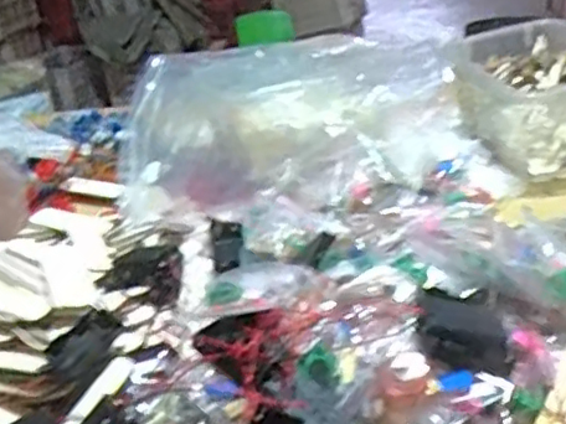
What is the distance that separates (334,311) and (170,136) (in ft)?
1.29

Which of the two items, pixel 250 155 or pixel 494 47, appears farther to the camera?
pixel 494 47

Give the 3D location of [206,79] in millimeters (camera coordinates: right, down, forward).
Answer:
(-93, -161, 897)

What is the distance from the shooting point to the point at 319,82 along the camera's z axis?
2.771 ft

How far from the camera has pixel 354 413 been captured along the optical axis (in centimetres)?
47.0

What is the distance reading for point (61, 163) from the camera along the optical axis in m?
0.99

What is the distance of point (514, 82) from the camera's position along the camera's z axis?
36.99 inches

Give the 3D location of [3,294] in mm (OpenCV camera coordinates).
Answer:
(-238, 70, 632)

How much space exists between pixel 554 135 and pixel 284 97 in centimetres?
33.3

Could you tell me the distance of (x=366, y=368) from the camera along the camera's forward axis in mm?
486

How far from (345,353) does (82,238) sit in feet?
1.08

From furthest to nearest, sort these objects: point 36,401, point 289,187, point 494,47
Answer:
point 494,47 > point 289,187 > point 36,401

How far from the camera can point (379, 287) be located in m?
0.54

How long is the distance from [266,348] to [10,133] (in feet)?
1.87

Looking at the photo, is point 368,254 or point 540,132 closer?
point 368,254

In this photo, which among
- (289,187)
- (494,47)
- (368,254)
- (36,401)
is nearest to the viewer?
(36,401)

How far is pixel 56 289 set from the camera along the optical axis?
0.62 meters

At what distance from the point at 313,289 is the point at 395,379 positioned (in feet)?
0.32

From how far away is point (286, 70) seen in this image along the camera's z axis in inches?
34.24

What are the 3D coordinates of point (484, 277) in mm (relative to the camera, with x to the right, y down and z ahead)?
(147, 47, 530)

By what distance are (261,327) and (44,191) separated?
0.56m

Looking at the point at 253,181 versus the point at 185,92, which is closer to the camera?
the point at 253,181

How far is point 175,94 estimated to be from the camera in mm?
906
